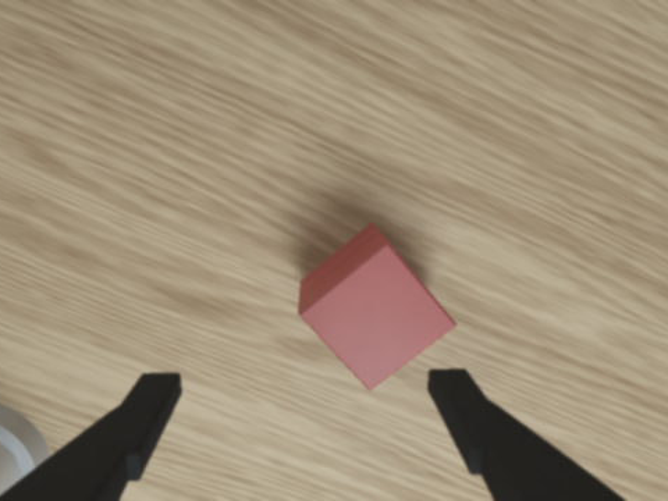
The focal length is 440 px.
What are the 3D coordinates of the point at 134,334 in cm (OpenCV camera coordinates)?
(-14.0, 5.9, 29.9)

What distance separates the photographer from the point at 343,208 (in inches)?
11.27

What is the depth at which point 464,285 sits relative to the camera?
303 millimetres

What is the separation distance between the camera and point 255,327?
0.993 ft

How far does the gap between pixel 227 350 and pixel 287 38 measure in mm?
208

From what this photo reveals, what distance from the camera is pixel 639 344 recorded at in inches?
12.62

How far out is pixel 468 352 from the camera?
0.315 meters

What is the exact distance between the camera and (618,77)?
0.908ft

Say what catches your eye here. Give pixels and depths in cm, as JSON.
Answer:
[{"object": "cube", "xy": [370, 308], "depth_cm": 23.7}]

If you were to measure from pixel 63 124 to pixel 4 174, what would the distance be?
52 millimetres

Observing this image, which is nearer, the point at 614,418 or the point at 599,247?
the point at 599,247

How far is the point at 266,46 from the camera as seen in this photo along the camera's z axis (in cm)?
26.1

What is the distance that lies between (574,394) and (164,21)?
1.224 feet

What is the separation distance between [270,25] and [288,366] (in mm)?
223

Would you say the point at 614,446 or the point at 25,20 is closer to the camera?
the point at 25,20

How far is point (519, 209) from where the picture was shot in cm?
29.3

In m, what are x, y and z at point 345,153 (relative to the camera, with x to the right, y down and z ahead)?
(0.007, -0.062, 0.278)
